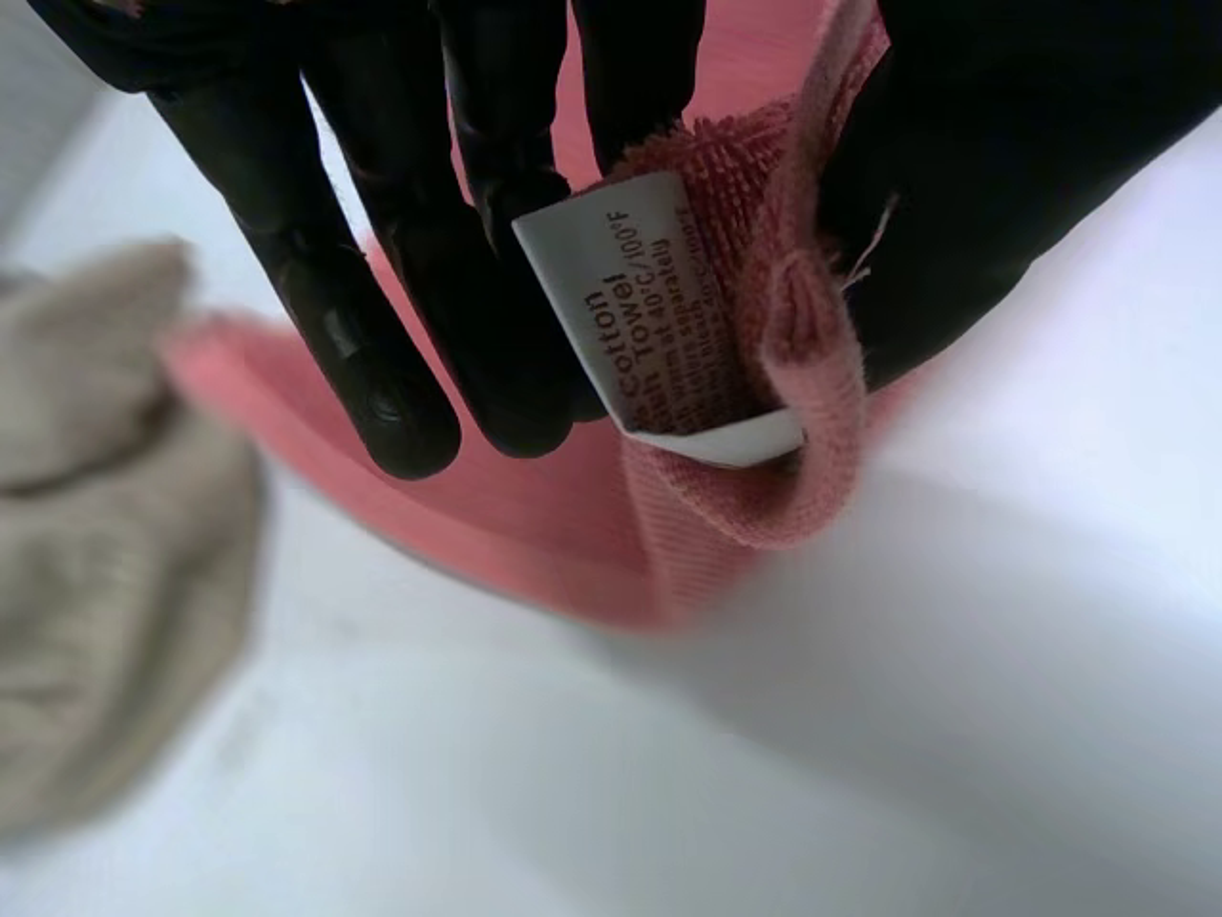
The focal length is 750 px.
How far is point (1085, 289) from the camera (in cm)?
19.6
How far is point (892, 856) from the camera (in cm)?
16.3
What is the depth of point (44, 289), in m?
0.263
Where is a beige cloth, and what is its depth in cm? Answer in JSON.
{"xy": [96, 554], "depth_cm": 23.4}
